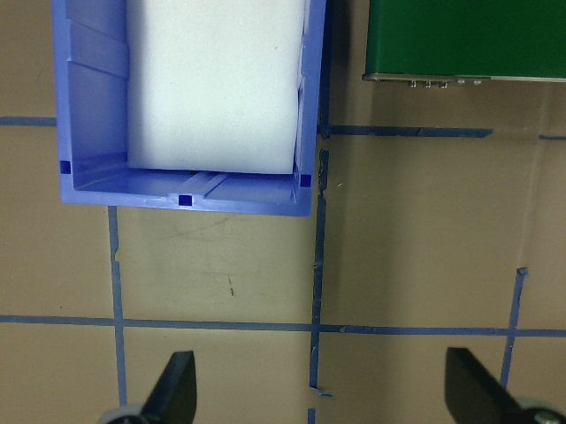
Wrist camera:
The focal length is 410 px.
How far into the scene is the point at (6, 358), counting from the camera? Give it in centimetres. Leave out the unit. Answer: 52.4
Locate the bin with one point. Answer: (181, 187)
